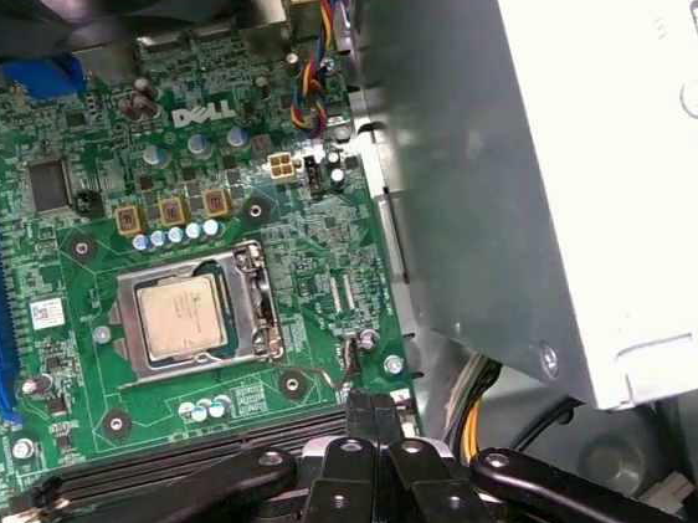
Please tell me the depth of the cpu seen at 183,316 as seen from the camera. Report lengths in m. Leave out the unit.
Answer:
0.205
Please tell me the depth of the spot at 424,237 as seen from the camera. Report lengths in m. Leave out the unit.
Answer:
0.170
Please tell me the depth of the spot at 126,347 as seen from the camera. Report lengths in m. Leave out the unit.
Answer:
0.207
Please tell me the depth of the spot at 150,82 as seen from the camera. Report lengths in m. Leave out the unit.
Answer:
0.207
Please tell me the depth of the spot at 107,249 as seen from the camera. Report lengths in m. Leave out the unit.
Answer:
0.211
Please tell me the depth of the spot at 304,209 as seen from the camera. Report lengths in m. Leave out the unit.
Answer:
0.215
